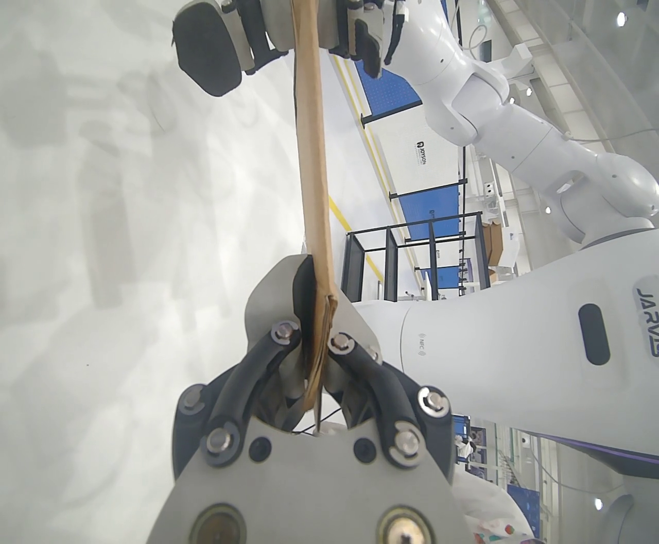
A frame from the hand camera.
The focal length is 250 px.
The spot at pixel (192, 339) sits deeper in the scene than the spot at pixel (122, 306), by 6cm.
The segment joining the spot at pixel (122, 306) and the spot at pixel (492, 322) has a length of 46cm.
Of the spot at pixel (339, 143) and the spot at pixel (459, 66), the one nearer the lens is the spot at pixel (459, 66).
